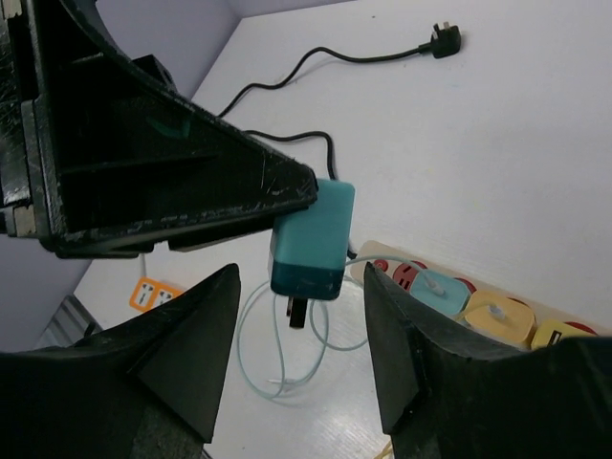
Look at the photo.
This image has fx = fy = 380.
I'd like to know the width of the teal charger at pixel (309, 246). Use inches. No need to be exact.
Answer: 1 in
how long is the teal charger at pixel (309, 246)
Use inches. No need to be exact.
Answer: 2 in
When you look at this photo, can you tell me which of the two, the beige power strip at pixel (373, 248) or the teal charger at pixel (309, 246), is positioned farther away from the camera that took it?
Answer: the beige power strip
